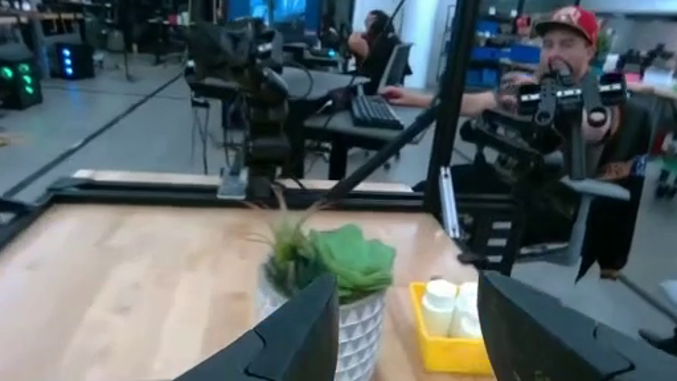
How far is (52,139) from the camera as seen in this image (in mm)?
3729

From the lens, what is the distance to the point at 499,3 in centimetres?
513.3

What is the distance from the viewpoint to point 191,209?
32.38 inches

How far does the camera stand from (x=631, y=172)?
5.364ft

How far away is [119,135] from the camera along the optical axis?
13.153 ft

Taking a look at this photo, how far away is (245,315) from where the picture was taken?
1.799ft

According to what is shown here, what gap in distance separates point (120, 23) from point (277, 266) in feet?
22.631

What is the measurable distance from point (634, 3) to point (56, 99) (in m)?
6.580

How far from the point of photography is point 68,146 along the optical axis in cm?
362.3

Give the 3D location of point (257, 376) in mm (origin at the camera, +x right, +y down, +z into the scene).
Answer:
(-11, 26, 59)

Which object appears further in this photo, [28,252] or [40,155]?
[40,155]

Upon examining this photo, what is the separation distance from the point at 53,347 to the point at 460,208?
0.750 metres

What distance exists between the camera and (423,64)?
500.2 cm

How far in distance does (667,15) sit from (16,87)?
681.6 cm

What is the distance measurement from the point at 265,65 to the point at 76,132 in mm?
3999

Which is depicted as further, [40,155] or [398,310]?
[40,155]

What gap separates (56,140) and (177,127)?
1.066 meters

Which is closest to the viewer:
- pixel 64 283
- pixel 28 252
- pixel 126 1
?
pixel 64 283

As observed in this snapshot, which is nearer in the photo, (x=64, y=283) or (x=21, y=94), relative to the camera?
(x=64, y=283)

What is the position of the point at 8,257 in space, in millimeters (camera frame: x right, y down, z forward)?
(-462, 95, 621)

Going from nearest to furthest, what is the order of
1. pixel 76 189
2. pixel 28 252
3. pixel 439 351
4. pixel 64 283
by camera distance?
pixel 439 351, pixel 64 283, pixel 28 252, pixel 76 189

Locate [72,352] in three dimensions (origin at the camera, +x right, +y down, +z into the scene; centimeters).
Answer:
(-28.5, 17.4, 46.6)

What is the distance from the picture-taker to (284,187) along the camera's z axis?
900 mm
